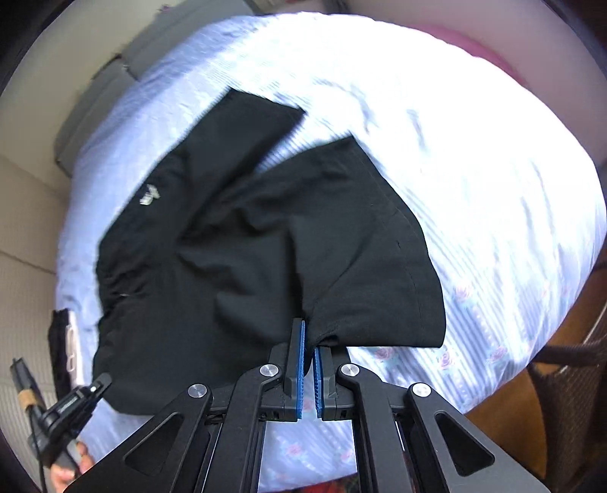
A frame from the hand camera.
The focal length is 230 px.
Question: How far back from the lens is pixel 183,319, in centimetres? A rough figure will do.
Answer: 28 cm.

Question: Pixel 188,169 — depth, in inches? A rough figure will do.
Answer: 13 in.

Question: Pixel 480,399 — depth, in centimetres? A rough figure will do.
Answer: 18 cm.

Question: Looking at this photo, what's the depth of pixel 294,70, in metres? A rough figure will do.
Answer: 0.36 m.

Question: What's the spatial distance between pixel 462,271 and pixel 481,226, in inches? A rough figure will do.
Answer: 2 in.

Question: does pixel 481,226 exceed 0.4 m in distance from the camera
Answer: No.

